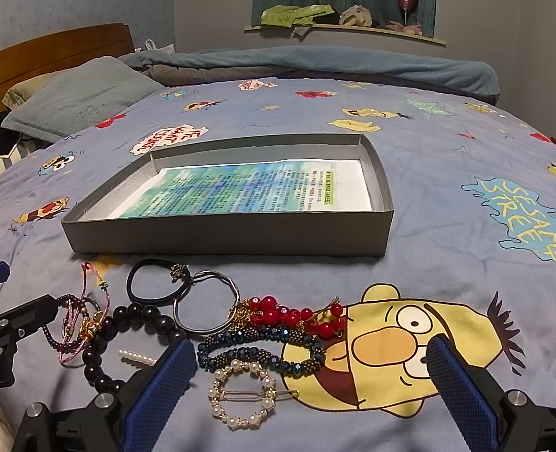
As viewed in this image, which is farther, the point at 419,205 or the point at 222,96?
the point at 222,96

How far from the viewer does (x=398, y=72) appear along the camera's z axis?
1.026 meters

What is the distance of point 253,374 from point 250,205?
0.162m

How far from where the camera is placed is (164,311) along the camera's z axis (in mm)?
185

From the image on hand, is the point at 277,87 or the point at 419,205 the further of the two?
the point at 277,87

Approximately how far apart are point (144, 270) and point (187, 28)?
8.796 ft

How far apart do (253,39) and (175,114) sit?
183.8 centimetres

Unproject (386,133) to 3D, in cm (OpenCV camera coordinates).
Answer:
(18.1, -16.3, 45.4)

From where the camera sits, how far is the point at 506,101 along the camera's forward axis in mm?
1755

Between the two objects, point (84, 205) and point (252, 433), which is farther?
point (84, 205)

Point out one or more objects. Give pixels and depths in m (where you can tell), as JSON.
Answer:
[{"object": "wooden headboard", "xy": [30, 51]}, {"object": "dark blue beaded bracelet", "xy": [259, 353]}, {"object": "black hair tie", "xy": [157, 280]}, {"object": "shallow grey box", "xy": [227, 238], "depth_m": 0.199}, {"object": "folded blanket", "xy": [311, 65], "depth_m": 1.122}, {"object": "pearl ring hair clip", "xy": [241, 395]}]

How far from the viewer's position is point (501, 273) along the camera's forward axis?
16.8cm

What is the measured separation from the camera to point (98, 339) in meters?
0.171

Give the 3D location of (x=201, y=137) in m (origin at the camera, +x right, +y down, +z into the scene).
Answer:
(-0.145, -0.167, 0.510)

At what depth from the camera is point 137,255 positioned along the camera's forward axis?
228 millimetres

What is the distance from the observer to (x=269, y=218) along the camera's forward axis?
18.5 centimetres

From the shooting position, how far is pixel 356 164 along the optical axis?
333 millimetres

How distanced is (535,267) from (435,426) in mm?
175
